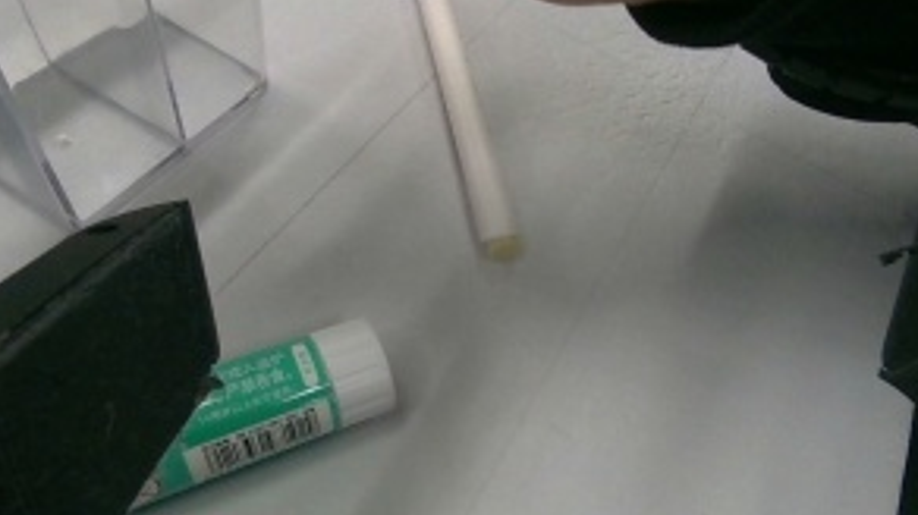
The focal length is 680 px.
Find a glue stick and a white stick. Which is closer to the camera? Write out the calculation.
Glue stick: at (306, 387), depth ≈ 15.8 cm
White stick: at (482, 180), depth ≈ 22.1 cm
Comparison: 15.8 < 22.1
Closer to the camera: glue stick
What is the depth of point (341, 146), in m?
0.230
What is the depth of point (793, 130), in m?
0.283
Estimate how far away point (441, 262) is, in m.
0.213
